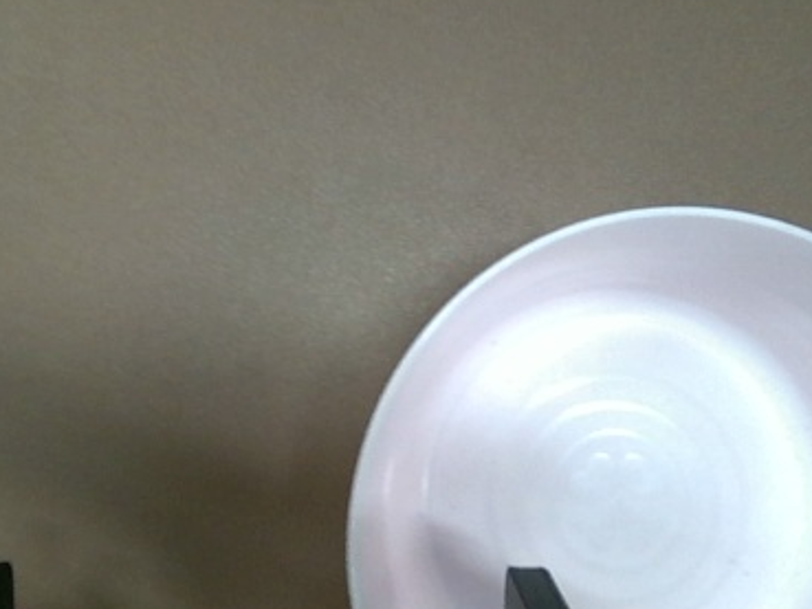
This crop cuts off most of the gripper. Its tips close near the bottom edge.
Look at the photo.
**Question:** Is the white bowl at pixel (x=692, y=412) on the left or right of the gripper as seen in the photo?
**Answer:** The answer is right.

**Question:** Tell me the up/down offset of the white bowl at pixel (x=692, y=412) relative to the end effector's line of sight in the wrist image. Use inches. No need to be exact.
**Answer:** Roughly 1 inch up.

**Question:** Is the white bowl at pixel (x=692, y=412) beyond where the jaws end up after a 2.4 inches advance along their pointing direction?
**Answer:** no

